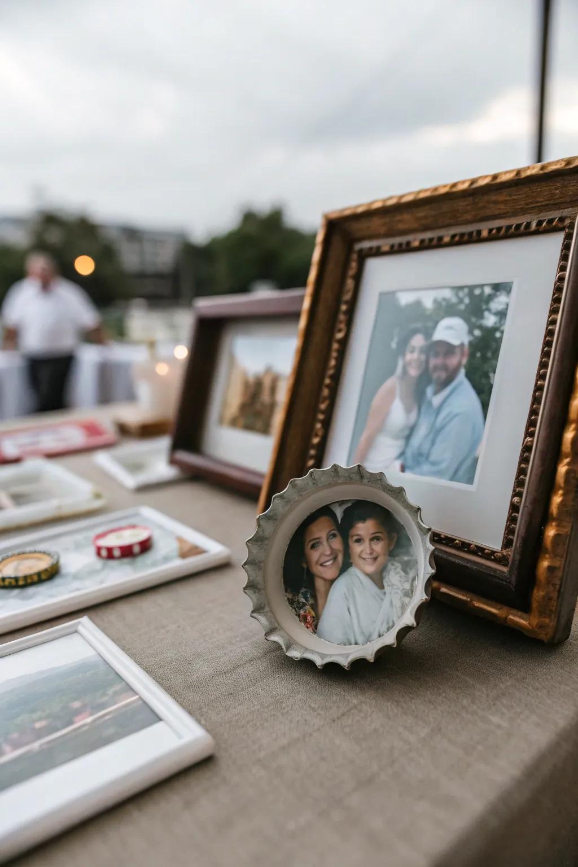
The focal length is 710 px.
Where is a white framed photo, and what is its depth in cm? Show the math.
Location: (139, 463)
Opposite edges: (95, 461), (181, 470)
Size in pixels = √((181 - 95)² + (470 - 461)²) = 86 px
Real size ≈ 11.8 cm
Depth = focal length · real size / size in pixels = 710 · 11.8 / 86 = 97.4 cm
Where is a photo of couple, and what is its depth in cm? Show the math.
Location: (430, 381)
Opposite edges: (401, 472), (460, 286)
Size in pixels = √((460 - 401)² + (472 - 286)²) = 195 px
Real size ≈ 15.4 cm
Depth = focal length · real size / size in pixels = 710 · 15.4 / 195 = 56.1 cm
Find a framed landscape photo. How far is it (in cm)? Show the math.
Location: (236, 386)
Opposite edges: (214, 480), (257, 295)
Size in pixels = √((257 - 214)² + (480 - 295)²) = 190 px
Real size ≈ 22.2 cm
Depth = focal length · real size / size in pixels = 710 · 22.2 / 190 = 83.0 cm
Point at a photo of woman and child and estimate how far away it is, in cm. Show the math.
Location: (349, 571)
Opposite edges: (341, 642), (359, 500)
Size in pixels = √((359 - 341)² + (642 - 500)²) = 143 px
Real size ≈ 9.9 cm
Depth = focal length · real size / size in pixels = 710 · 9.9 / 143 = 49.2 cm
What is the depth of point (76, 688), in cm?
45.1
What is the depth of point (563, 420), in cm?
47.0
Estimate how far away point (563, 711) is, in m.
0.427
